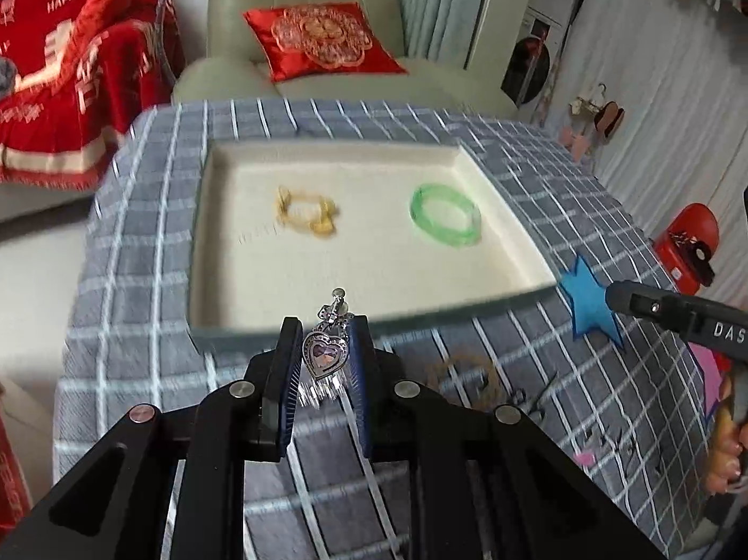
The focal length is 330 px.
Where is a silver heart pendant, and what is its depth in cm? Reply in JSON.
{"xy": [323, 352], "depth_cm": 12.5}
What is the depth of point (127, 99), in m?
0.66
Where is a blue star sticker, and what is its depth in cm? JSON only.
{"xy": [587, 297], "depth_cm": 26.4}
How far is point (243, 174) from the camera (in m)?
0.32
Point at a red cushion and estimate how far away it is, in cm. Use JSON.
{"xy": [315, 38], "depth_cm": 82.3}
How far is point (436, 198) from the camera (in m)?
0.33
